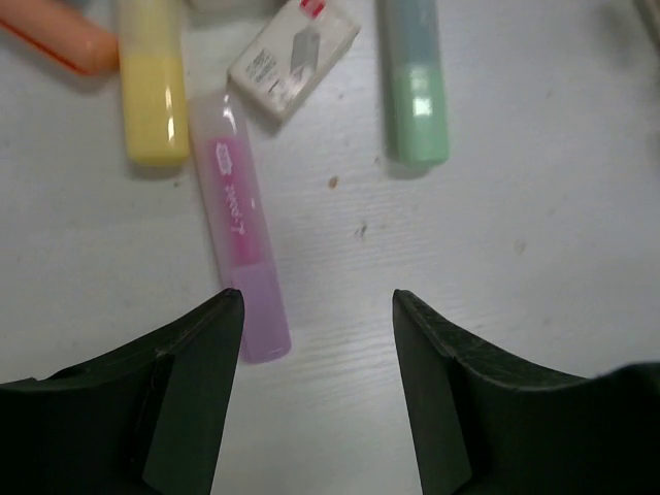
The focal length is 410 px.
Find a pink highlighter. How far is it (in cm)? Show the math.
Location: (239, 231)
Edges: (210, 96), (266, 361)
Size in pixels = sqrt((266 - 210)^2 + (361 - 96)^2) = 271 px
True size ≈ 11.8 cm
Distance = focal length * true size / size in pixels = 410 * 11.8 / 271 = 17.9 cm
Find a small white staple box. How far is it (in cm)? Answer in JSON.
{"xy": [294, 57], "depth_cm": 16.9}
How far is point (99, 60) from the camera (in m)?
0.155
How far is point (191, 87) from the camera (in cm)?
17.5
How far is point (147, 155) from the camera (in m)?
0.159
